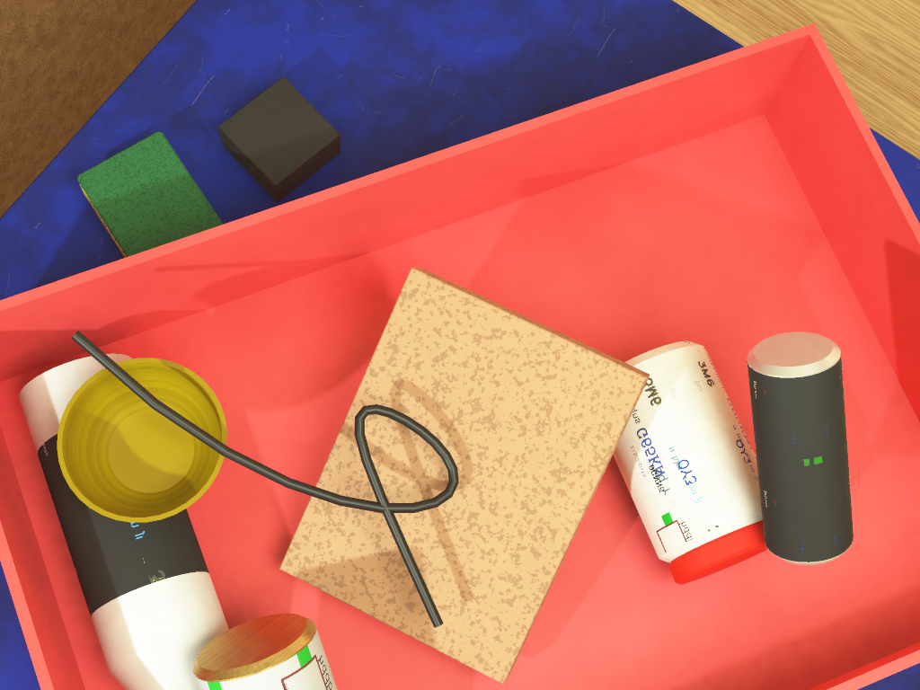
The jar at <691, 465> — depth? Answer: 92.0 centimeters from the camera.
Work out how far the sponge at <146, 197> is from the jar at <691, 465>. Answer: roughly 41.2 centimeters
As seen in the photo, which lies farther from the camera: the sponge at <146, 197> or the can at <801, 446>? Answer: It would be the sponge.
